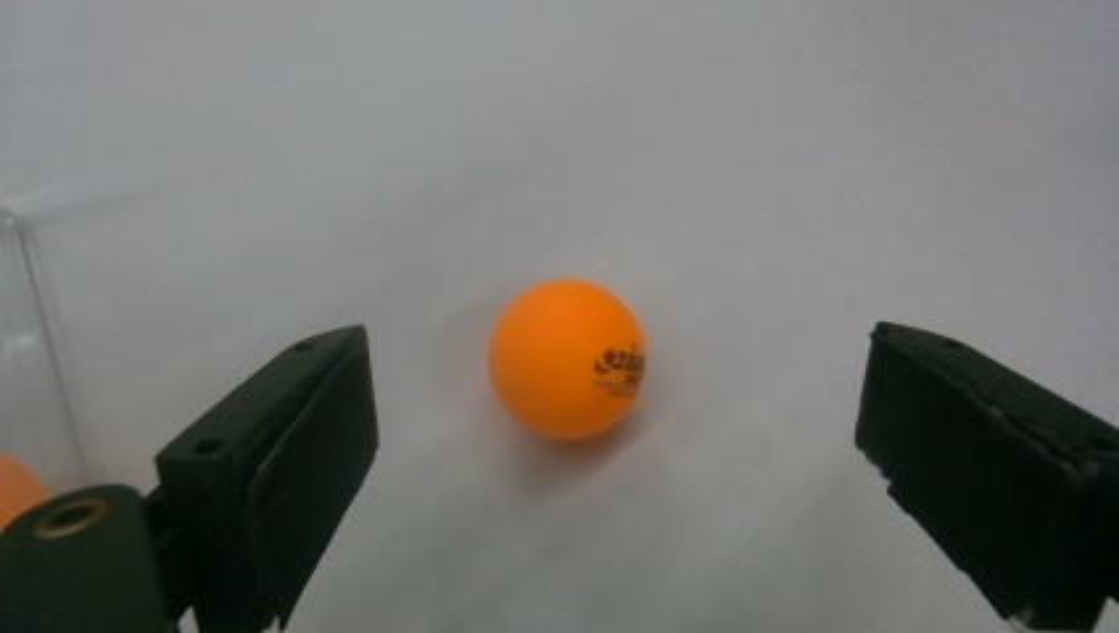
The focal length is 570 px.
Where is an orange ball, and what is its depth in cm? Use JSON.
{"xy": [566, 341], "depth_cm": 13.1}
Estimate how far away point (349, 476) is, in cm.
8.3
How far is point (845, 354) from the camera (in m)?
0.178
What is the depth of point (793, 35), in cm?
25.9
